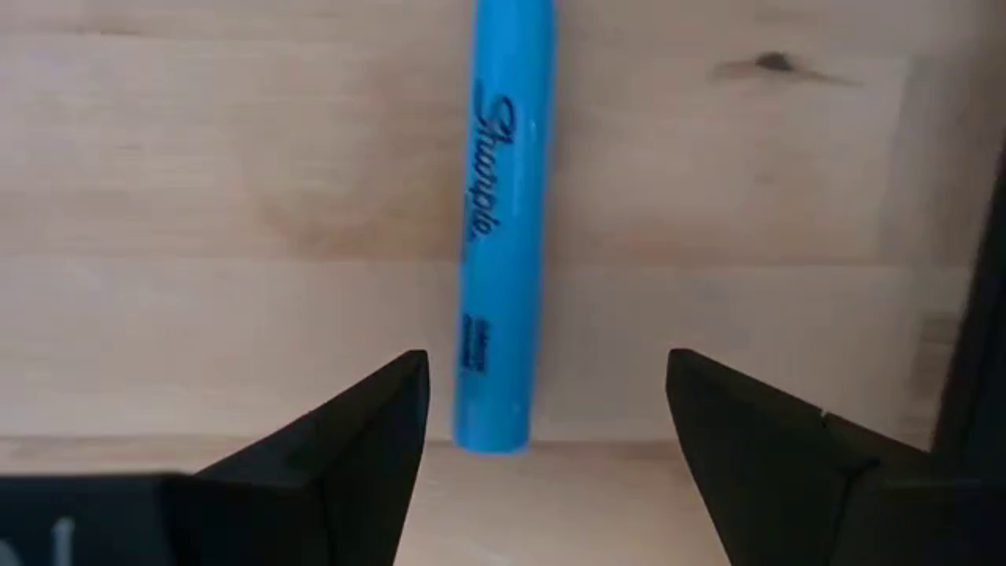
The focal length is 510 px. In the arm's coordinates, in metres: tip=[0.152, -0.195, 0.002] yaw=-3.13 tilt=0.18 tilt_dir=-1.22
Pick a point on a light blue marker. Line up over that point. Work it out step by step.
Light blue marker: at (503, 236)
Where the gripper would land: (551, 345)
Error right in the picture: about -0.011 m
Error up in the picture: about 0.029 m
Picture right, in the arm's axes = (cos(yaw), sin(yaw)) = (cos(-3.13), sin(-3.13)) = (-1.000, -0.012)
Picture up, in the arm's axes = (-sin(yaw), cos(yaw)) = (0.012, -1.000)
Move = error right * picture right + error up * picture up = -0.011 * (-1.000, -0.012) + 0.029 * (0.012, -1.000) = (0.011, -0.029) m
Target = tip + move = (0.152, -0.195) + (0.011, -0.029) = (0.163, -0.224) m
Length of the move = sqrt(0.011^2 + (-0.029)^2) = 0.031 m
Lined up already (within 0.02 m)? 0.031 >= 0.02, so no
